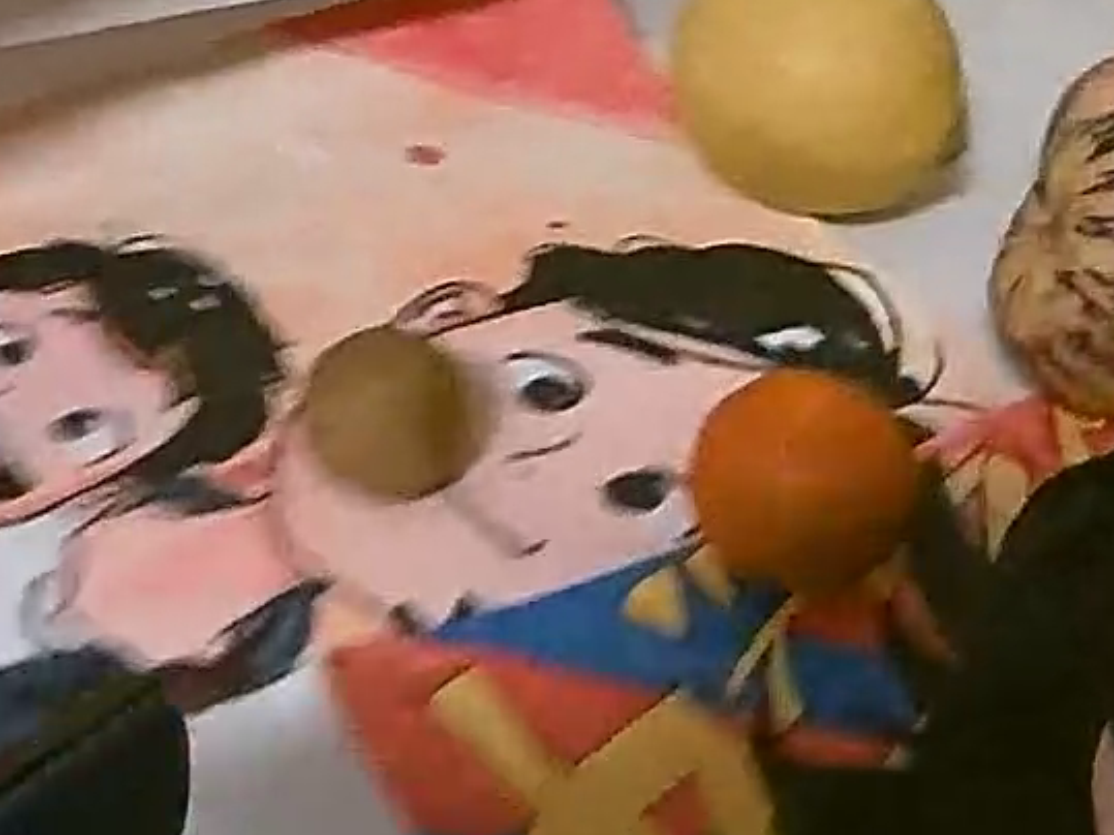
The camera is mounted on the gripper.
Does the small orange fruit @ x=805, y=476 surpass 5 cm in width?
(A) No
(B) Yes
A
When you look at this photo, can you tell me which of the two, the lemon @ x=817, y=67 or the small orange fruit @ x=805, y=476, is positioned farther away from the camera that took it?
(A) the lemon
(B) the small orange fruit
A
